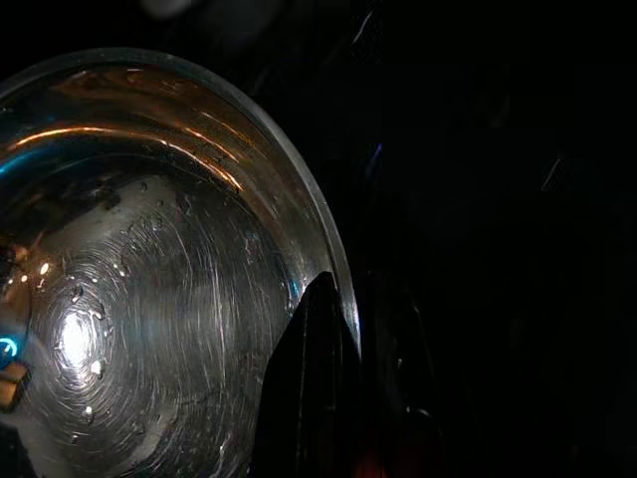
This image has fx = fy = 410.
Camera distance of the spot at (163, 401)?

12.6 centimeters.

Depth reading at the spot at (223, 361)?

12.2 centimeters.

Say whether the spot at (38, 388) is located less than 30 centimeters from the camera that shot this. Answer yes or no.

Yes.

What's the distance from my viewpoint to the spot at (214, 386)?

12.1 centimeters.

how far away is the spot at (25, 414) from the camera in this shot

13.6 centimeters.

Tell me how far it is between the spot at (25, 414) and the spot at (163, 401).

5.2 centimeters.

